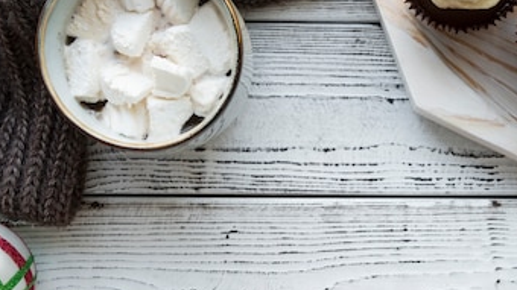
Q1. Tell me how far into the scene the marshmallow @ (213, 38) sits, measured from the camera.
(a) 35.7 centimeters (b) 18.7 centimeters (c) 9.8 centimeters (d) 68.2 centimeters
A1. d

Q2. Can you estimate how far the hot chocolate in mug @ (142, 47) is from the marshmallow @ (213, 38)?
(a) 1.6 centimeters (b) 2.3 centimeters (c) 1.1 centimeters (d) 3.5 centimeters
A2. d

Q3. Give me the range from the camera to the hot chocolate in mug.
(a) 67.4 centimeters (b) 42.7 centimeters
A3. a

